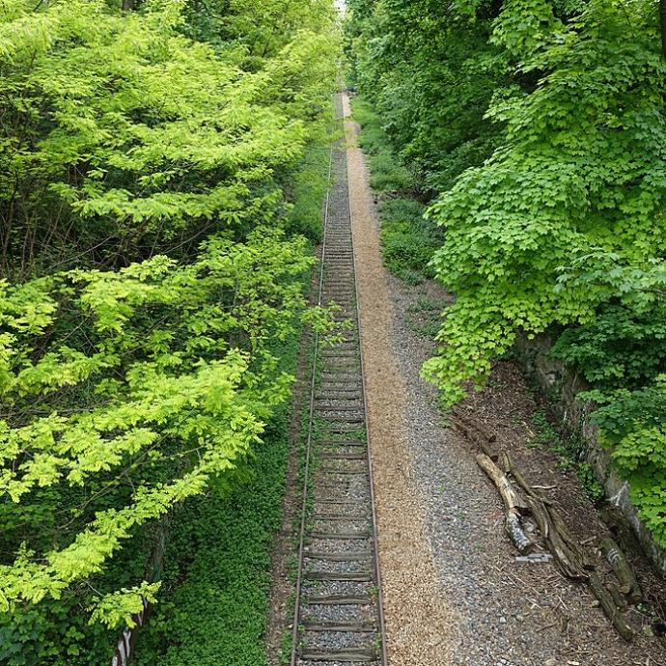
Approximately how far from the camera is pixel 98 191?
7648mm

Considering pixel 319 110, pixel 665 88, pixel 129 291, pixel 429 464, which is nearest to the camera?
pixel 129 291

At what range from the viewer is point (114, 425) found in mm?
5672

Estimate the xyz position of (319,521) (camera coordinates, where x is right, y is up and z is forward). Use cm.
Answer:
(-25, -367, 1036)

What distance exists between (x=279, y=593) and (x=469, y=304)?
598 cm

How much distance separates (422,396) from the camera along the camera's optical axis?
14.2 m

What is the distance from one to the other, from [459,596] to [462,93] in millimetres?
11630

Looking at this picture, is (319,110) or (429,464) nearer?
(429,464)

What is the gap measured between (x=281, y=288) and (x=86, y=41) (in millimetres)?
4917

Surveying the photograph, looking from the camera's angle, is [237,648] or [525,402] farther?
[525,402]

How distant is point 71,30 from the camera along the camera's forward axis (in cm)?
749

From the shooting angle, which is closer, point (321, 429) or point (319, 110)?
point (321, 429)

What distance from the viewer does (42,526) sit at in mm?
7090

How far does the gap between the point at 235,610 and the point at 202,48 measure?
33.9 ft

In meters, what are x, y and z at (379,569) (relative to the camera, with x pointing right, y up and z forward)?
(0.83, -4.18, 9.39)

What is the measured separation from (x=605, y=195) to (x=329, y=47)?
10984 millimetres

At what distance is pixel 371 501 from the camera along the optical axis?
10.7 m

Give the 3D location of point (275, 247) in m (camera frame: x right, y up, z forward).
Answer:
(-1.07, 1.60, 9.96)

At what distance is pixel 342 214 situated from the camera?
25.7 meters

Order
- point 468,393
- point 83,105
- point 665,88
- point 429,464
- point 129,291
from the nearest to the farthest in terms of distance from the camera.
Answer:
point 129,291, point 83,105, point 665,88, point 429,464, point 468,393

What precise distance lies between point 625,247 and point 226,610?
8857 mm

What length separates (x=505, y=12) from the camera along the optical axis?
1022 cm

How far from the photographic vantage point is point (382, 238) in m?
23.1
